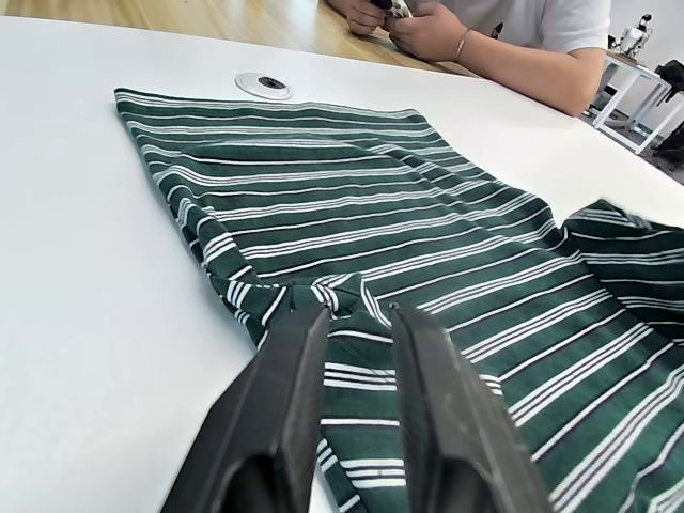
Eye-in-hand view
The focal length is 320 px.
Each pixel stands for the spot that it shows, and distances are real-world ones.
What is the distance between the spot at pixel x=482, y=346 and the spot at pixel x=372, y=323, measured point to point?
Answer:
2.9in
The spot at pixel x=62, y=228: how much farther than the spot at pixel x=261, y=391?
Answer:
4.3in
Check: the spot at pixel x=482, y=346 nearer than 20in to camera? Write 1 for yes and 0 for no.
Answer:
1
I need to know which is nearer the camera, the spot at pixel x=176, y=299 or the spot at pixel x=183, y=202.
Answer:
The spot at pixel x=176, y=299
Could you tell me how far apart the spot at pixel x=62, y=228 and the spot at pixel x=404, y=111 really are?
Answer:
14.6in
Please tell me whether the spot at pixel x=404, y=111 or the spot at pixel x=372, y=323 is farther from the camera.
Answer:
The spot at pixel x=404, y=111
